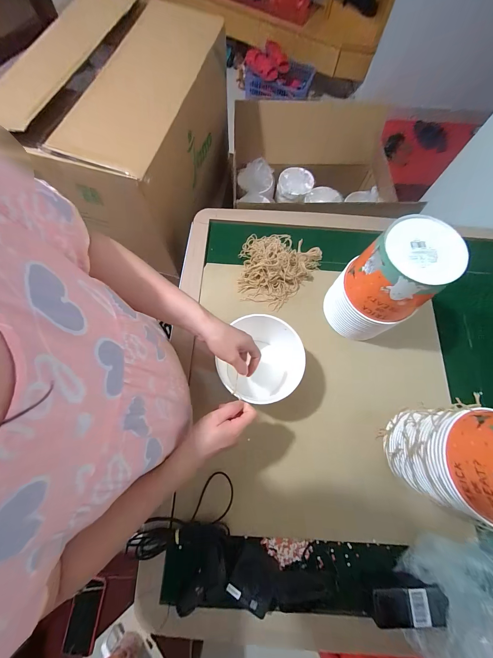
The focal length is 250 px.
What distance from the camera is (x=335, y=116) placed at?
1146mm

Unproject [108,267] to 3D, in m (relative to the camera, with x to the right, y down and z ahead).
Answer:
(-0.188, -0.083, 0.344)

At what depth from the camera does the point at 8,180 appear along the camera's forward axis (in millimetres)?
220

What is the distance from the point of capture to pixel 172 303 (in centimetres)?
36.8

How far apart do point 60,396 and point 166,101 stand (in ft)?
2.546

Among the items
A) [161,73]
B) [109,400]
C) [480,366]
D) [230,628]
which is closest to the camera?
[109,400]

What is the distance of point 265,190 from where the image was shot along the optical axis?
1.172 metres

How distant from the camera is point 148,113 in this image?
25.68 inches

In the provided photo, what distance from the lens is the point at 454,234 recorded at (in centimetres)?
40.7

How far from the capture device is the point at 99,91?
2.148ft

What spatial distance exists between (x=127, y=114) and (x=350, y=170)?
101.4cm

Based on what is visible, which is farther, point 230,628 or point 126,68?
point 126,68

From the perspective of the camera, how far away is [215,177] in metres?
1.019

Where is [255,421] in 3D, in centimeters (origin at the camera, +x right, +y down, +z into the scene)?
(2.0, 20.4, 55.9)

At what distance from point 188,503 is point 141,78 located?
1.034 meters

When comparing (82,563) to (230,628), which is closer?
(82,563)

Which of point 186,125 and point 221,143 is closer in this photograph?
point 186,125

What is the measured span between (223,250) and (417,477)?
65.7 centimetres

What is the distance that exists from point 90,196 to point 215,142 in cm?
50.8

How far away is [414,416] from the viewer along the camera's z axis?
0.493m

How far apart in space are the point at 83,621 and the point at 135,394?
0.930m

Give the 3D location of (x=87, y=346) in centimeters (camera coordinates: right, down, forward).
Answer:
(-14.8, 1.6, 23.5)

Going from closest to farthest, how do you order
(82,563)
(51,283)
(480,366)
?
(51,283), (82,563), (480,366)
